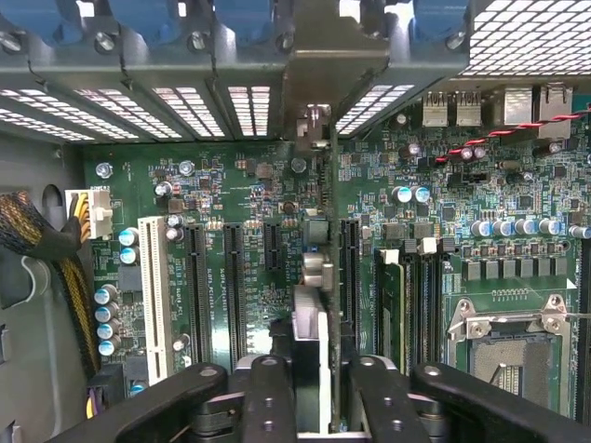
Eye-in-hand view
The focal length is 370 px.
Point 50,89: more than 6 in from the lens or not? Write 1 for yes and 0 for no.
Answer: 0
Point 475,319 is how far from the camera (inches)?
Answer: Roughly 8.1 in.
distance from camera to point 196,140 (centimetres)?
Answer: Point 196,140 sits about 18.9 cm away.
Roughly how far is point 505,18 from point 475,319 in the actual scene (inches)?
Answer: Estimated: 6.1 in.
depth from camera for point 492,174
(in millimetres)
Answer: Maybe 206 mm.
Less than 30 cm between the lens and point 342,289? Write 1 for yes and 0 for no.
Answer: 1
